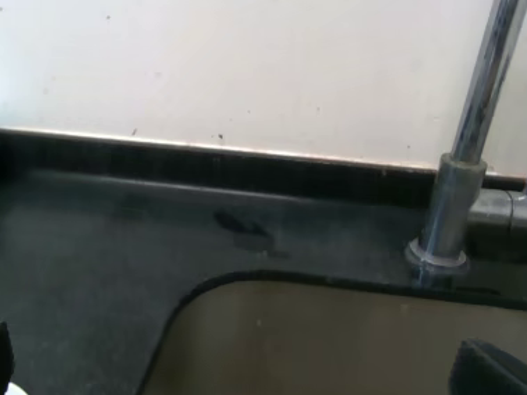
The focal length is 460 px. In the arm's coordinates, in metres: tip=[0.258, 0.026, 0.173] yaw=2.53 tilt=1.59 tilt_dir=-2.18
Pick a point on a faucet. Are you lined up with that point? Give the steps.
Faucet: at (463, 205)
Spot straight below the gripper: below the image
Gap right in the image ≈ 0.193 m
Gap up in the image ≈ 0.271 m
Image right, in the arm's axes = (cos(yaw), sin(yaw)) = (cos(2.53), sin(2.53)) = (-0.819, 0.574)
Image up, in the arm's axes = (-sin(yaw), cos(yaw)) = (-0.574, -0.819)
Move = gap right × image right + gap up × image up = 0.193 × (-0.819, 0.574) + 0.271 × (-0.574, -0.819) = (-0.314, -0.111) m
New position = tip + move = (0.258, 0.026) + (-0.314, -0.111) = (-0.056, -0.085) m
Length of the move = √((-0.314)² + (-0.111)²) = 0.333 m
Lined up (within 0.02 m)? 0.333 ≥ 0.02, so no
